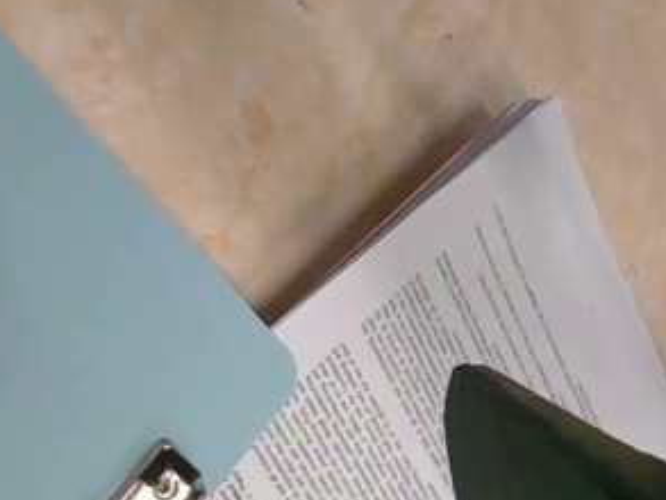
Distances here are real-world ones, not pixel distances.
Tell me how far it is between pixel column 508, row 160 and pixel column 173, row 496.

21.3 cm.

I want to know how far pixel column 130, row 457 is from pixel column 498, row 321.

19.1 cm.

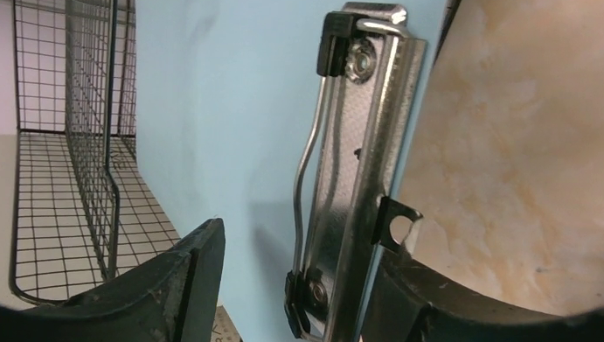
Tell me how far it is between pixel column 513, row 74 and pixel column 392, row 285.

19.9 cm.

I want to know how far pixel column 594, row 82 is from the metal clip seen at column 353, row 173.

17.6 cm.

